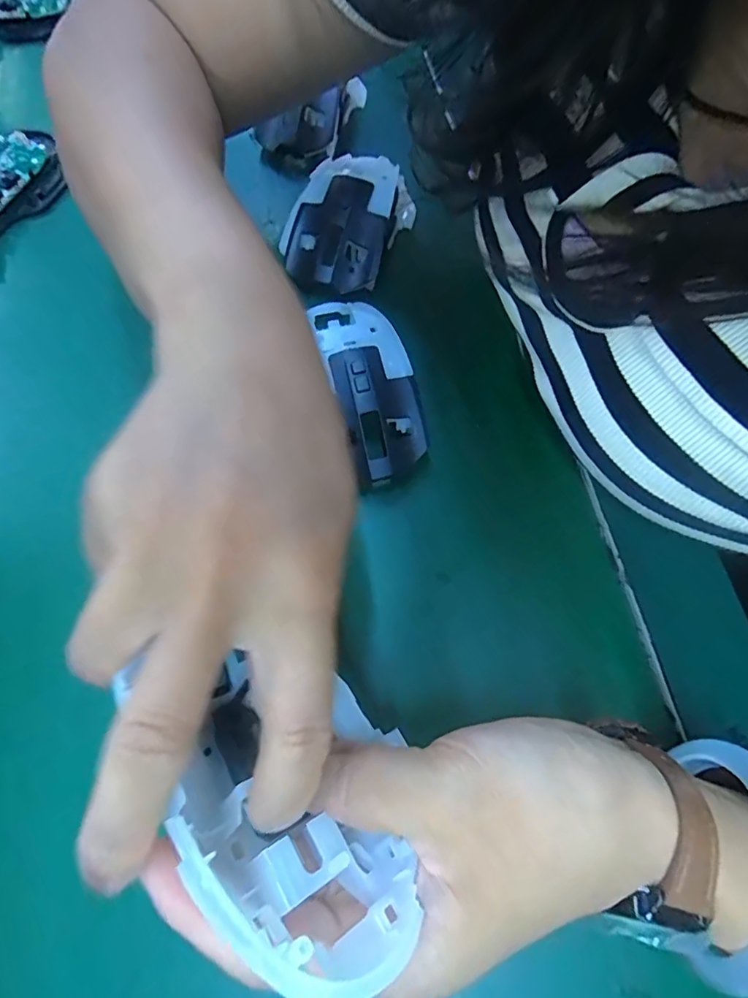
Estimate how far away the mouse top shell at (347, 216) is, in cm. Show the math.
Edges: (345, 154), (345, 296)
Physical span: about 8.4 cm
Apparent span = 296 - 154 = 142 px
Focal length: about 530 px
Depth = focal length * physical span / apparent span = 530 * 8.4 / 142 = 31.4 cm
